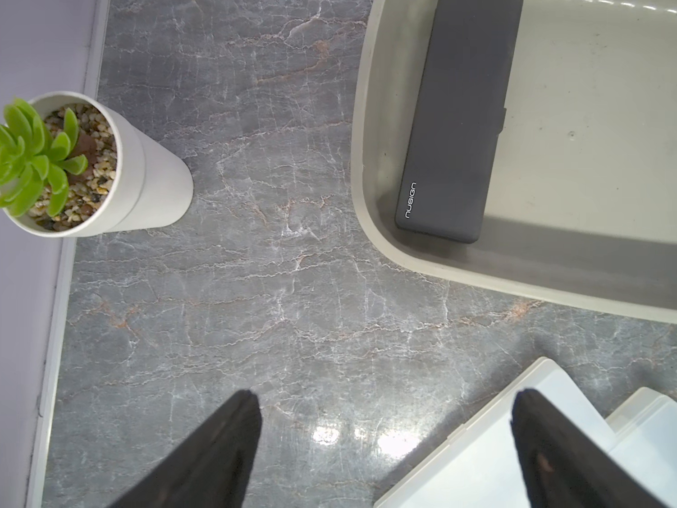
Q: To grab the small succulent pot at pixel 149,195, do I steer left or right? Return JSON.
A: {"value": "left"}
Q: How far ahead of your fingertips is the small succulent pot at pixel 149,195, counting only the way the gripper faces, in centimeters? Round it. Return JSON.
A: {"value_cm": 15}
